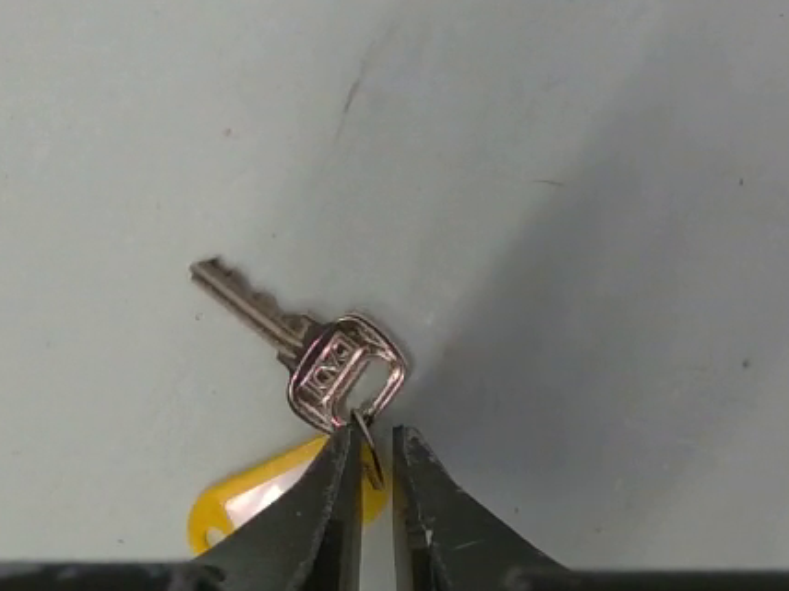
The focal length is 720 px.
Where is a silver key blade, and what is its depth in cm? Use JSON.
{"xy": [286, 330], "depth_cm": 15.8}
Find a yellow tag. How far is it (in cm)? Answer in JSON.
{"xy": [229, 503], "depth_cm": 16.0}
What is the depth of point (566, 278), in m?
0.147
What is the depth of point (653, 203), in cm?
14.3
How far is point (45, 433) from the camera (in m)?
0.172
